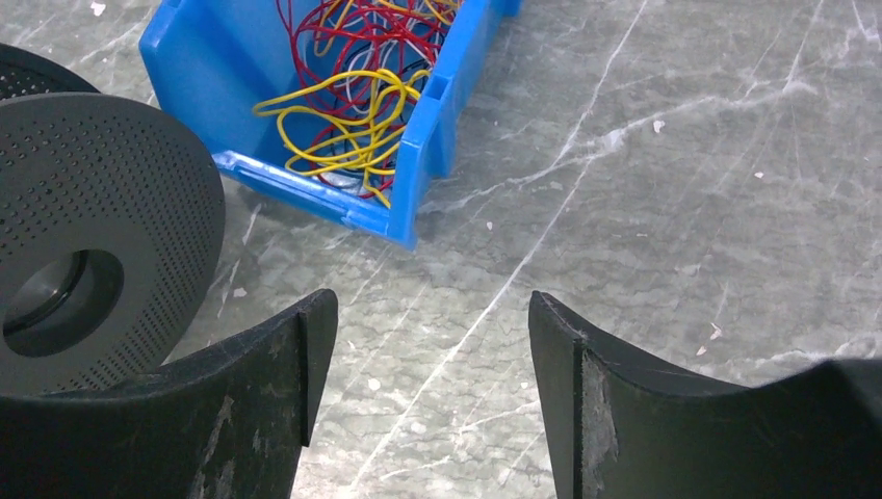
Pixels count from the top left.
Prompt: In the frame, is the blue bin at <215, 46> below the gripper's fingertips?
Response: no

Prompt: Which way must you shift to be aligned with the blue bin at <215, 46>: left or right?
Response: left

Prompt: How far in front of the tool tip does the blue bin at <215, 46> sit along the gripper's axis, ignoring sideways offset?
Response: 167 millimeters

